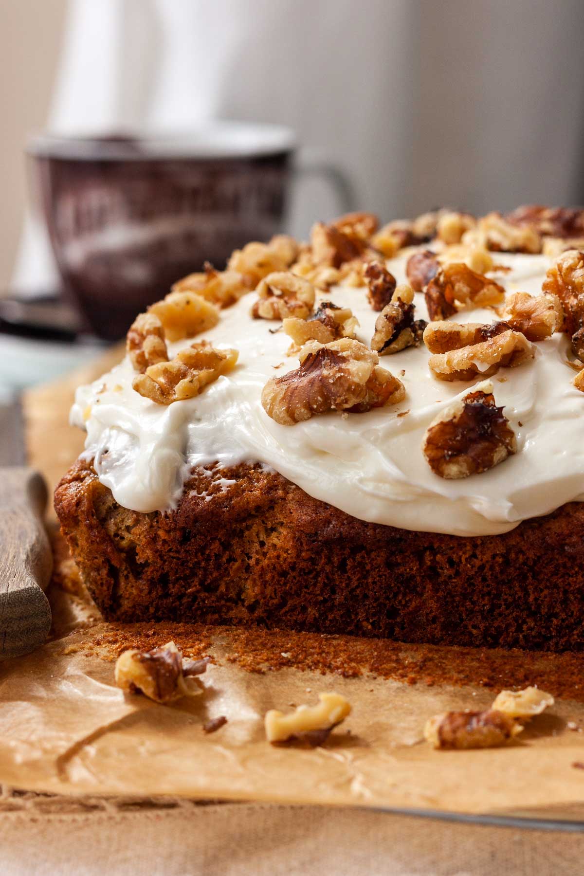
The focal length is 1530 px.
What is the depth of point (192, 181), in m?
0.526
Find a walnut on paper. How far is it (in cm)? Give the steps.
Location: (470, 730)
Endpoints: (424, 731), (522, 727)
Size in the image = √((522 − 424)² + (731 − 727)²) = 98 px
Actual size ≈ 1.8 cm
Depth = focal length × actual size / size in the image = 1530 × 1.8 / 98 = 28.1 cm
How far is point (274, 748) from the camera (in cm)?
28.0
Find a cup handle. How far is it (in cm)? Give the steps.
Location: (328, 173)
Endpoints: (299, 149), (356, 202)
Size in the image = √((356 − 299)² + (202 − 149)²) = 78 px
Actual size ≈ 3.1 cm
Depth = focal length × actual size / size in the image = 1530 × 3.1 / 78 = 60.8 cm
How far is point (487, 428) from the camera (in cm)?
29.6
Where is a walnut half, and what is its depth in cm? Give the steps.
Location: (330, 383)
Endpoints: (262, 397), (390, 372)
Size in the image = √((390 − 262)² + (397 − 372)²) = 130 px
Actual size ≈ 2.6 cm
Depth = focal length × actual size / size in the image = 1530 × 2.6 / 130 = 30.6 cm
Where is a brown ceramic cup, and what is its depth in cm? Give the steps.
Location: (157, 209)
Endpoints: (52, 248), (326, 166)
Size in the image = √((326 − 52)² + (248 − 166)²) = 286 px
Actual size ≈ 10.0 cm
Depth = focal length × actual size / size in the image = 1530 × 10.0 / 286 = 53.5 cm
